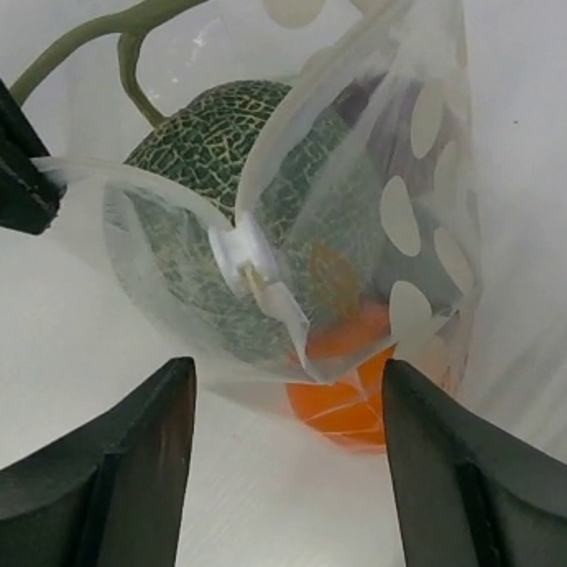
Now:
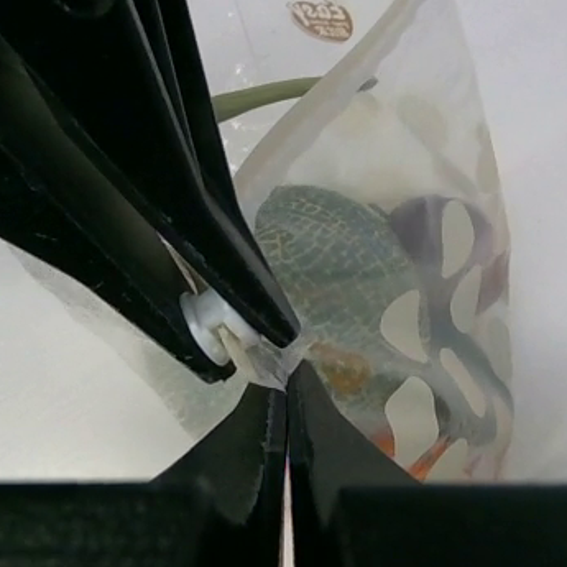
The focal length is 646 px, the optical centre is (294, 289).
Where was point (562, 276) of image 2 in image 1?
[515, 157]
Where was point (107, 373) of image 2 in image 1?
[79, 344]
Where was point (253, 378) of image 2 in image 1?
on the gripper
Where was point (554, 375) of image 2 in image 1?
[519, 261]
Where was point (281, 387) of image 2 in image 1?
on the gripper
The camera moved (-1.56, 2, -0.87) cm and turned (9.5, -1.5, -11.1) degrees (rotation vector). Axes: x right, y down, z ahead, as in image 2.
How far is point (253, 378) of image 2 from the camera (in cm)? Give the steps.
Match in image 1: it moves with the camera, so can't triangulate
Estimated depth ≈ 12.8 cm
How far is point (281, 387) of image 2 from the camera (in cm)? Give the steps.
Match in image 1: it moves with the camera, so can't triangulate
Estimated depth ≈ 12.4 cm
